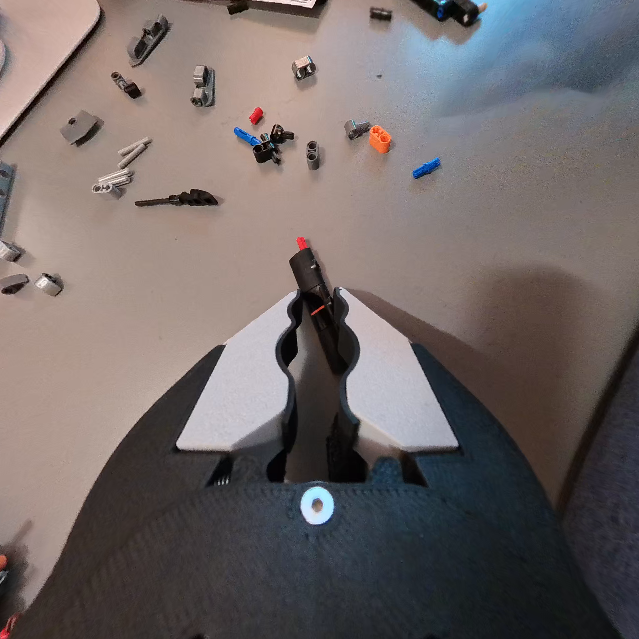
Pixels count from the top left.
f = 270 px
Prompt: Camera-wise, the surface at column 532, row 446 or the surface at column 437, row 41, which is closer?
Response: The surface at column 532, row 446.

Prompt: In this image, is the surface at column 450, row 405 over 20 centimetres away from the camera?
Response: No.

Prompt: How much further away from here is the surface at column 20, row 372 than the surface at column 527, row 361, in cm? No need to be exact. Say it as you would aloud.
Response: Three centimetres.

Prompt: I want to know how far the surface at column 25, row 469 is from the camera. I need it in cm. No need to be exact. Say it as you would aloud.
Response: Fifteen centimetres.

Prompt: Based on this photo, what's the distance between the surface at column 20, row 372 and the surface at column 357, row 152, in cm? No need to be exact. Say it as you would aloud.
Response: Twenty-five centimetres.

Prompt: How far is the surface at column 532, row 446 to the surface at column 527, row 361, in cm? No need to be exact. Say it as you would aloud.
Response: Four centimetres.

